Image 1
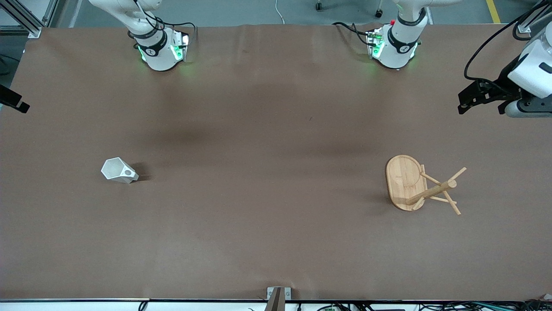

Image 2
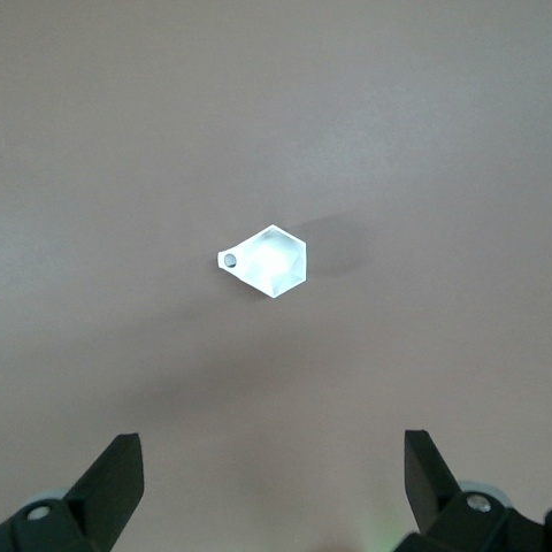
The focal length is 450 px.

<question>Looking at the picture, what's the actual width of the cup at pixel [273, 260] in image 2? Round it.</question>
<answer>I'd put it at 10 cm.</answer>
